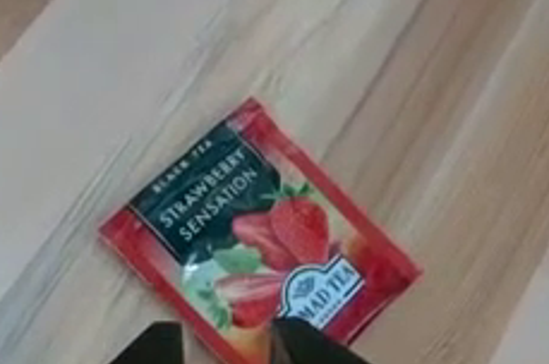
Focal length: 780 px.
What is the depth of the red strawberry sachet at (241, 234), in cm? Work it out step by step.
Real span ≈ 7.2 cm
Opposite edges: (172, 163), (342, 339)
Apparent span = √((342 - 172)² + (339 - 163)²) = 245 px
Depth = focal length · real span / apparent span = 780 · 7.2 / 245 = 22.9 cm
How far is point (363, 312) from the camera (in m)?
0.231
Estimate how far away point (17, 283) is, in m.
0.220
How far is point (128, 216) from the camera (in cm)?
22.7
